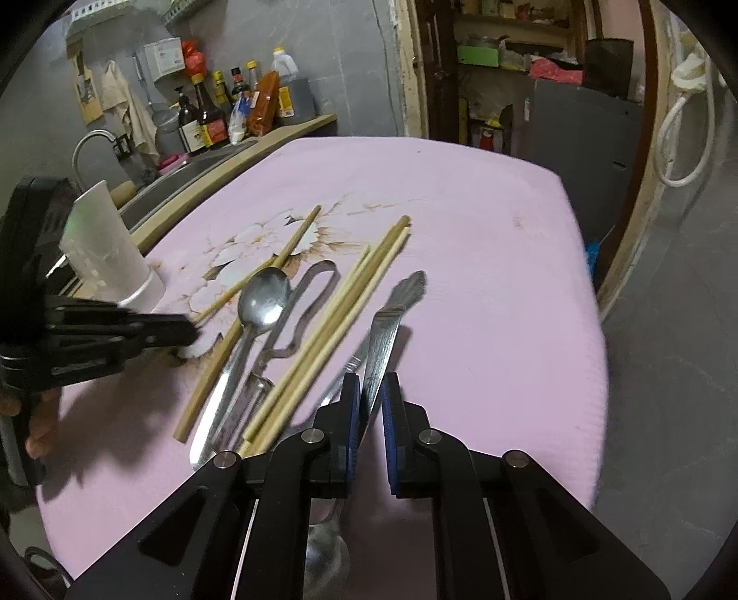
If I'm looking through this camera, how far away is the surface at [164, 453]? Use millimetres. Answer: around 123 millimeters
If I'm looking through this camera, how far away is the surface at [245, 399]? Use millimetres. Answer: around 146 millimeters
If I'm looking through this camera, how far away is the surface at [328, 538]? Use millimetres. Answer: around 92 millimeters
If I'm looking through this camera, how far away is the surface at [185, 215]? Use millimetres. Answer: around 394 millimeters
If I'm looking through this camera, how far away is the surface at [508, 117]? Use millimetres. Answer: around 1135 millimeters
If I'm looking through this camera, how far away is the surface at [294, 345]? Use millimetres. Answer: around 167 millimeters
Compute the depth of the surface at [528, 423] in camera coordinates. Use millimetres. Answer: around 112 millimeters
